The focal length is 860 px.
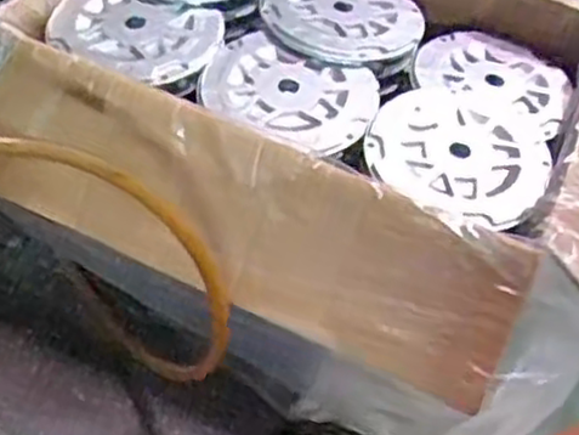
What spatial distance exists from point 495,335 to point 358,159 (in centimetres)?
16.1

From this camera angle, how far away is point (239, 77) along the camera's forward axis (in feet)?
2.170

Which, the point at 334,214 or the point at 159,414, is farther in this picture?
the point at 159,414

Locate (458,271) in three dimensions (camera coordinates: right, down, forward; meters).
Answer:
(0.111, 0.036, 0.565)

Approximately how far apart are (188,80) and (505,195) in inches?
10.42

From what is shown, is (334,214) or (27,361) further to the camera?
(27,361)

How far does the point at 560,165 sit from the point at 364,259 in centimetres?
15.3

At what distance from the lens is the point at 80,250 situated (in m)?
0.669

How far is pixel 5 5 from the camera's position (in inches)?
25.55

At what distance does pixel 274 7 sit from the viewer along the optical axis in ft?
2.316

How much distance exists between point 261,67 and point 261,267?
0.544 ft

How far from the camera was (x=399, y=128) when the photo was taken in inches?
25.03

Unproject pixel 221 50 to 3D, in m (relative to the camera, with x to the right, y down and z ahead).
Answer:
(-0.054, -0.133, 0.681)

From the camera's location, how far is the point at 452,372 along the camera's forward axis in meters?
0.581

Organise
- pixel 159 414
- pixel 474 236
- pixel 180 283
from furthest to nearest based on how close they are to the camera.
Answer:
pixel 159 414, pixel 180 283, pixel 474 236

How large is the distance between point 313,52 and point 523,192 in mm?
200

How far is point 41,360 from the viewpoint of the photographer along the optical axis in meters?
0.726

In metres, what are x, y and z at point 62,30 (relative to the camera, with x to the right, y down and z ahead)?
(-0.179, -0.147, 0.678)

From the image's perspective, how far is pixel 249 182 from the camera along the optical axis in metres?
0.600

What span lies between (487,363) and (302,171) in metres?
0.179

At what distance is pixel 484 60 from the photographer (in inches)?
28.05

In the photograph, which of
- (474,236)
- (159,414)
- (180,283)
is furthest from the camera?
(159,414)

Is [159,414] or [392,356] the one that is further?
[159,414]
